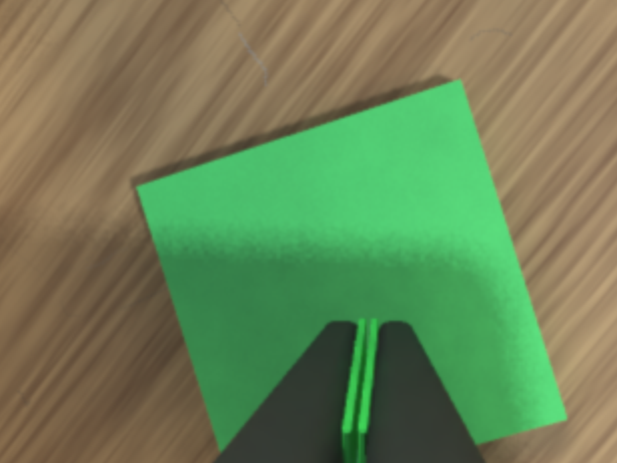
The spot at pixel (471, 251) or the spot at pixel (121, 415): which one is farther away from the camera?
The spot at pixel (121, 415).
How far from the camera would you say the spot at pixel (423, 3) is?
16.0 centimetres.
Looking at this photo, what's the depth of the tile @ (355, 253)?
15.9 centimetres.
